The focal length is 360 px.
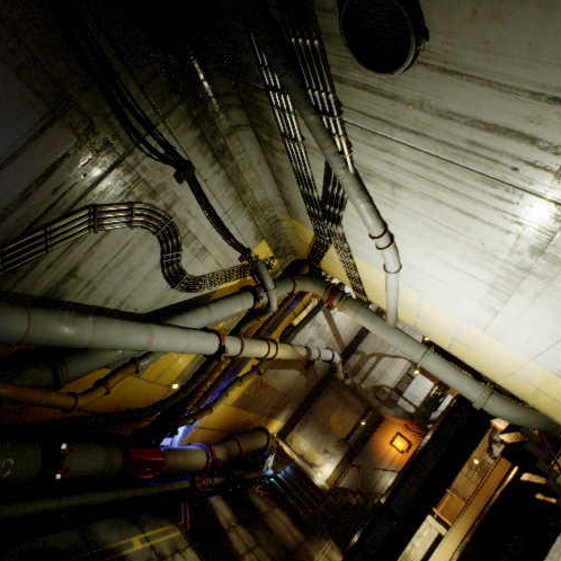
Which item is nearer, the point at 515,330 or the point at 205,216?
the point at 515,330

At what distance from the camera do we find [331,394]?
20.5 m

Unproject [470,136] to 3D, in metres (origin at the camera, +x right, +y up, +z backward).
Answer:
(1.78, 1.35, -3.42)

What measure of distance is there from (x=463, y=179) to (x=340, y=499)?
1880 cm

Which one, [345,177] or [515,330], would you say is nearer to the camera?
[345,177]

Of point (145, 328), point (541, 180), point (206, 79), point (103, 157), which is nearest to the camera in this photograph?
point (541, 180)

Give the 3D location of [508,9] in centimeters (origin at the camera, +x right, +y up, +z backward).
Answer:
(152, 180, -242)

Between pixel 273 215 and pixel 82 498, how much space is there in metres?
6.86

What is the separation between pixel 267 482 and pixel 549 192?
16049mm

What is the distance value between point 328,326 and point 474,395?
8674mm

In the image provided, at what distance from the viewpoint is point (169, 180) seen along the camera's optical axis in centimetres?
617

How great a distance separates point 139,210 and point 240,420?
11.3 meters

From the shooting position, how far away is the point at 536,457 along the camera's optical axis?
992 centimetres

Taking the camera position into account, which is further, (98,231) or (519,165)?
(98,231)

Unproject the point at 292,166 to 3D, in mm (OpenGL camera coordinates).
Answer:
(194, 1959, -6187)

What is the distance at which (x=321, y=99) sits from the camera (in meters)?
4.21

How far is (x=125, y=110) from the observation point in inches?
198

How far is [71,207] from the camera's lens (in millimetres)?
5183

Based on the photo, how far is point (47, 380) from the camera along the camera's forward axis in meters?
5.59

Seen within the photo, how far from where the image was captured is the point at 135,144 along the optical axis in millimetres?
5361

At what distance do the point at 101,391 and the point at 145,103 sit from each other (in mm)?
4839

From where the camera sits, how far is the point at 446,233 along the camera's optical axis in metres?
4.90

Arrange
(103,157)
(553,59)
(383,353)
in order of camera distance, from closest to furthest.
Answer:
1. (553,59)
2. (103,157)
3. (383,353)
